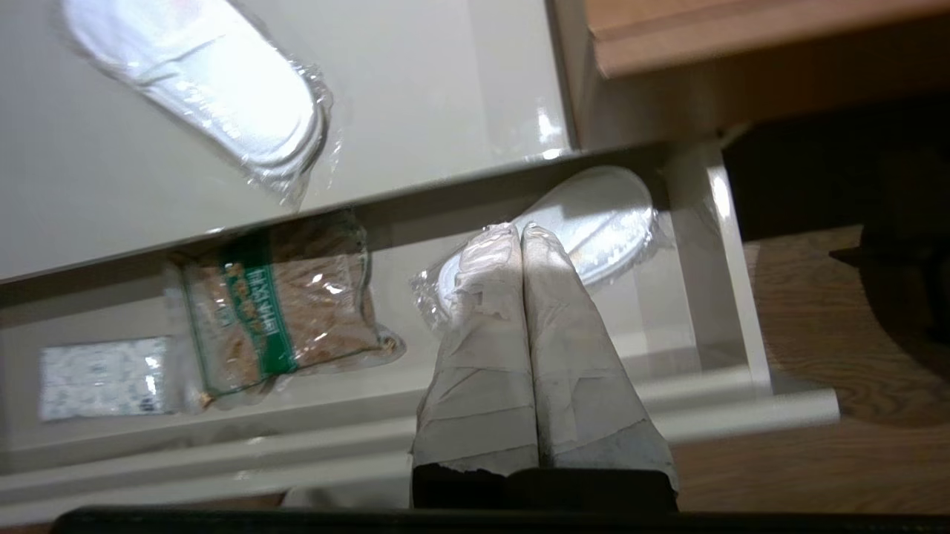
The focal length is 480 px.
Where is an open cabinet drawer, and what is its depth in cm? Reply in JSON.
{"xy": [712, 223], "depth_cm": 44.4}
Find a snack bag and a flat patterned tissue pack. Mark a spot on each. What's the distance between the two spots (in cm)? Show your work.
Snack bag: at (278, 297), depth ≈ 58.9 cm
Flat patterned tissue pack: at (105, 377), depth ≈ 63.6 cm
Difference across the image ≈ 27.8 cm
Depth difference = 63.6 − 58.9 = 4.7 cm
Distance = √(difference across the image² + depth difference²) = √(27.8² + 4.7²) = 28.2 cm
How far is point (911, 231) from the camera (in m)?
0.897
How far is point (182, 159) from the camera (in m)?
0.435
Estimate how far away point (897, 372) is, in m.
0.904
